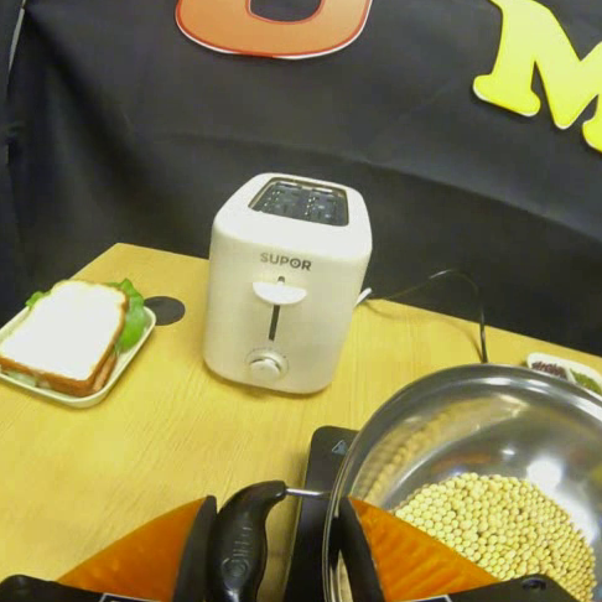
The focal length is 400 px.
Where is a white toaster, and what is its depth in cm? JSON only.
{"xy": [289, 237], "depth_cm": 25.3}
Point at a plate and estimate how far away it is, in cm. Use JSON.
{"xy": [9, 377], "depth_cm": 25.8}
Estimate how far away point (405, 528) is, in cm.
11.4
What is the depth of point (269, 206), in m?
0.29
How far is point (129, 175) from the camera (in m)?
0.51
